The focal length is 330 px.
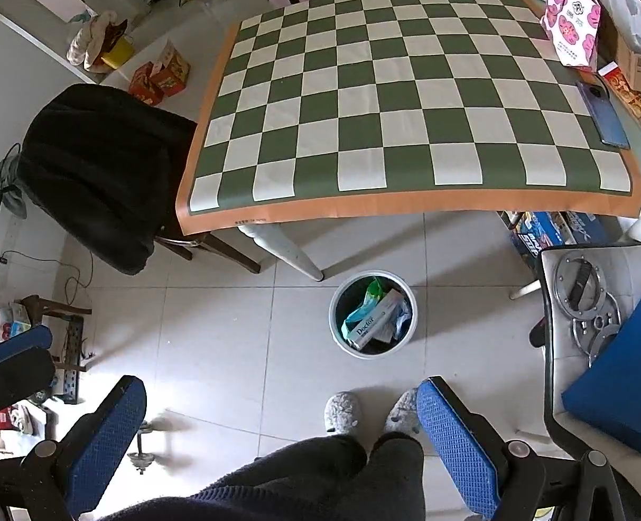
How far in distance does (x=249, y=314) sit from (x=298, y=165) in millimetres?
888

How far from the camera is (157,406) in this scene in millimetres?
1289

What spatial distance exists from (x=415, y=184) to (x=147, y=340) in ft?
4.824

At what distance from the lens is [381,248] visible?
121.3 cm

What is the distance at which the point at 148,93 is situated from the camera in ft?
6.265

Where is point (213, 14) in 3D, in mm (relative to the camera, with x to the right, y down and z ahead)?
(-918, -2404, 2341)

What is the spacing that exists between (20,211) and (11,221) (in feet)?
0.577

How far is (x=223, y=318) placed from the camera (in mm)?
1321

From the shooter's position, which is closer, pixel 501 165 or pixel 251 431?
pixel 501 165

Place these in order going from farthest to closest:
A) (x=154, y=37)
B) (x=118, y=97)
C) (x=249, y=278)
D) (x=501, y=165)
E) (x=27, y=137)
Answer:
(x=154, y=37), (x=249, y=278), (x=118, y=97), (x=27, y=137), (x=501, y=165)

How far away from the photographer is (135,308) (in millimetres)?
1504

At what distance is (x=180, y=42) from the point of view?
2.348m

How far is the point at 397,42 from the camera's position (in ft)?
1.854

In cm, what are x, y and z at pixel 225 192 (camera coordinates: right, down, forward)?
(-16.8, -12.6, 56.3)

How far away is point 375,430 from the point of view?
101.1 centimetres

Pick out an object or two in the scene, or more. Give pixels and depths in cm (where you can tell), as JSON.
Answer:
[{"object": "phone", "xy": [603, 112]}, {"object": "black coat", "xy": [99, 170], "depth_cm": 83.4}]

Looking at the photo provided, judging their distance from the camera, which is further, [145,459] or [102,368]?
[102,368]

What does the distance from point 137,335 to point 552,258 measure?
1.744 m
